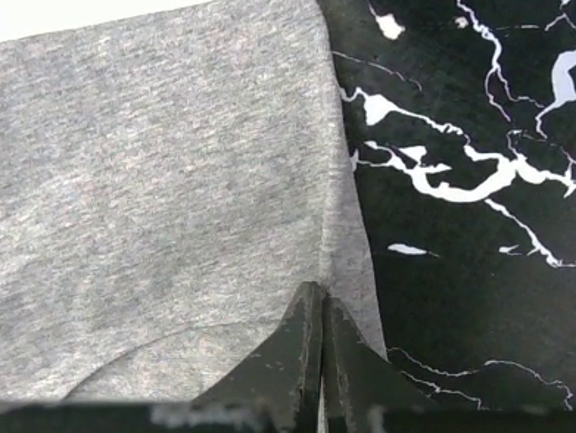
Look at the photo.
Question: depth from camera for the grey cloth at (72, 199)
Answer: Its depth is about 16 centimeters.

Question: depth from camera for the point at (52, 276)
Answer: Its depth is about 16 centimeters.

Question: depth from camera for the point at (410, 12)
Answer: Its depth is about 15 centimeters.

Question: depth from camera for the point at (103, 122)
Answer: Its depth is about 16 centimeters.

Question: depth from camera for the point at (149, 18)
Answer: Its depth is about 15 centimeters.

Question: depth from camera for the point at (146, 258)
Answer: Its depth is about 16 centimeters.

